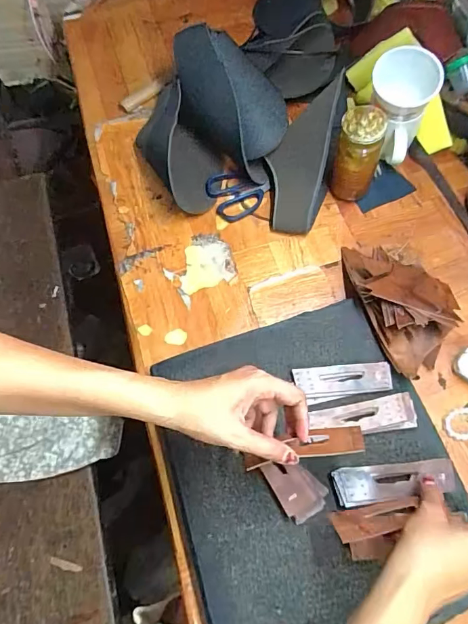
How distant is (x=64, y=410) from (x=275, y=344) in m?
0.250

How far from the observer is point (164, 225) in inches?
25.22

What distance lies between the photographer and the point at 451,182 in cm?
65.0

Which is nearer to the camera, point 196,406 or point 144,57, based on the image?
point 196,406

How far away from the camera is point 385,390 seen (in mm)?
504

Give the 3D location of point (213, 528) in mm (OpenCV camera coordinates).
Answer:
(-19, 216, 465)

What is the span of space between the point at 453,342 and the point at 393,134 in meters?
0.315

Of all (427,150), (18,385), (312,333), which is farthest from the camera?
(427,150)

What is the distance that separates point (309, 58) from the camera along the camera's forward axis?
66.7cm

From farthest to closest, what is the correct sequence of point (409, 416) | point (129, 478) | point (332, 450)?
point (129, 478)
point (409, 416)
point (332, 450)

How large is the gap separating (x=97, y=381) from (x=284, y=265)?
32.2cm

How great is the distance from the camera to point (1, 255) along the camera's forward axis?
966mm

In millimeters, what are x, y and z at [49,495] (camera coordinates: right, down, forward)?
(-302, 296, 767)

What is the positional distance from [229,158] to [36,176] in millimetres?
616

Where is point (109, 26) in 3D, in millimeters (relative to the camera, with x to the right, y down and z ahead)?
(-253, -584, 832)

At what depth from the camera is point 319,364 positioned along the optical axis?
1.726ft

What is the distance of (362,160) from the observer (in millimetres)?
558

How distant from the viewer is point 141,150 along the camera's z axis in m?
0.694

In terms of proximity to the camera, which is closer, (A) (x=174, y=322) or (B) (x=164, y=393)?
(B) (x=164, y=393)

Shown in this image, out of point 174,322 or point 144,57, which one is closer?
point 174,322

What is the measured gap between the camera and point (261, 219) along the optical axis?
0.629 m

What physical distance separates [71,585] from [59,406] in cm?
47.8

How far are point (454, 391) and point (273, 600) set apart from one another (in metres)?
0.310
